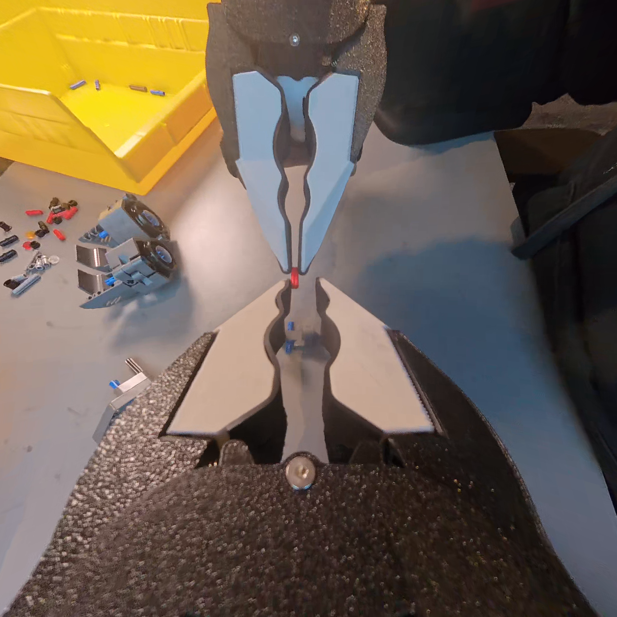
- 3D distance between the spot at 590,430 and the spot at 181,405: 223mm
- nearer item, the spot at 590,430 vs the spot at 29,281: the spot at 590,430
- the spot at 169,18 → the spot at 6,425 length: 435mm
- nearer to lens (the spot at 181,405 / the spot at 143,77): the spot at 181,405
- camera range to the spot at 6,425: 186mm
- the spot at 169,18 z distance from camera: 297mm
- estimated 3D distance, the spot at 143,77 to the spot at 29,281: 330mm
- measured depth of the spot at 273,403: 70mm
